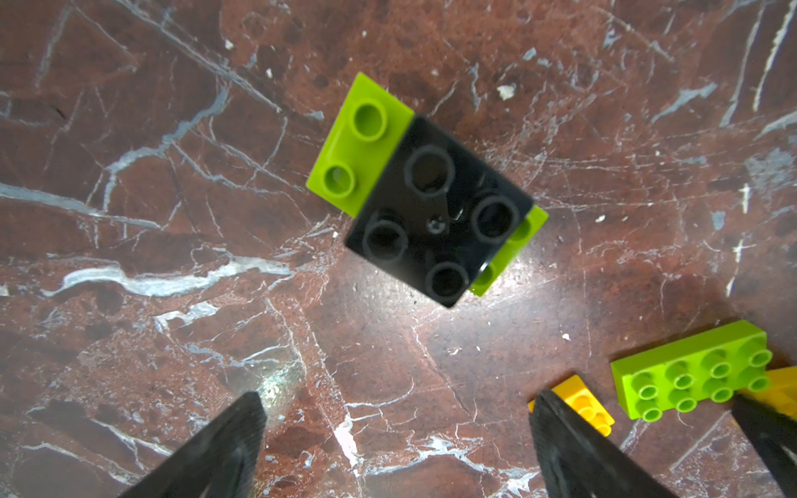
Does the long lime-green studded plastic brick near x=712, y=364 appear on the left or right relative to the tool tip? -> Right, that's it.
Relative to the gripper, how far over to the left or right is the yellow brick near x=571, y=389 in meters? A rough figure will do. -> Estimate: 0.09m to the right.
Along the direction of approach, how far does the yellow brick near x=571, y=389 lie ahead of the tips in meters? A rough figure will do. -> 0.04m along the approach axis.
What's the forward offset of the long lime-green studded plastic brick near x=712, y=364 from the fingertips along the tool axis in meters? A rough figure will do. -> 0.03m.
